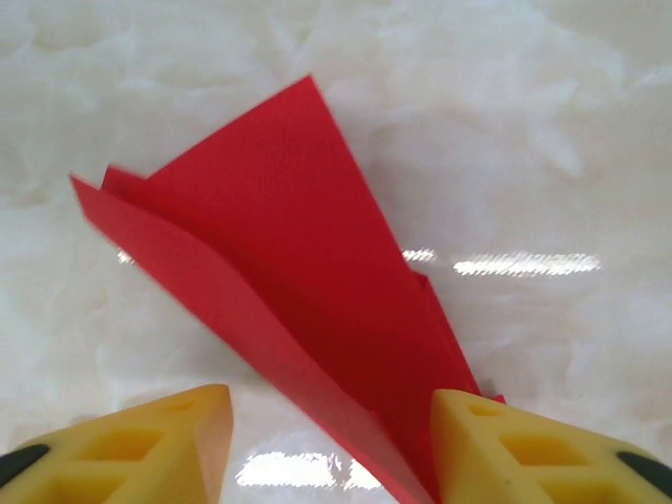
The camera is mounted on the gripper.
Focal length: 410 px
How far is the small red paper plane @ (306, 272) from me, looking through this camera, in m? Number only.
0.114

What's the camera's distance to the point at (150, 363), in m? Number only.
0.121

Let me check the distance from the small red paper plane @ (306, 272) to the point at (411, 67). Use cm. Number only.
6.3

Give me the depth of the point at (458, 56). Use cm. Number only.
11.1

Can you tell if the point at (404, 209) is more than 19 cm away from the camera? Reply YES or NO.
NO

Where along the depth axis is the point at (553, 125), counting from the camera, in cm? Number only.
11.1

